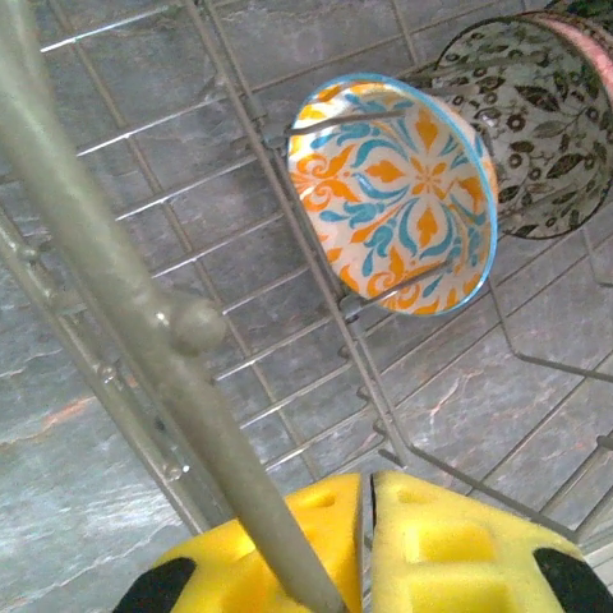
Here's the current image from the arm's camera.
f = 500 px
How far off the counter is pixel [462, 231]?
92 millimeters.
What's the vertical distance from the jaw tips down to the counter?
209 millimeters.
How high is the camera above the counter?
285 millimeters.
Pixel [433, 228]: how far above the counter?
72 millimeters.
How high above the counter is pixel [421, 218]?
65 millimeters.
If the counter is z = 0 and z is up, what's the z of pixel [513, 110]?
72 millimeters.
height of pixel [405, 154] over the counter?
68 millimeters.
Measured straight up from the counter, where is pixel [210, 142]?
0 millimeters.
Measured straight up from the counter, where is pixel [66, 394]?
0 millimeters.
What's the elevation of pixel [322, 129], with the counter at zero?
51 millimeters.
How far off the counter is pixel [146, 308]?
239 millimeters.
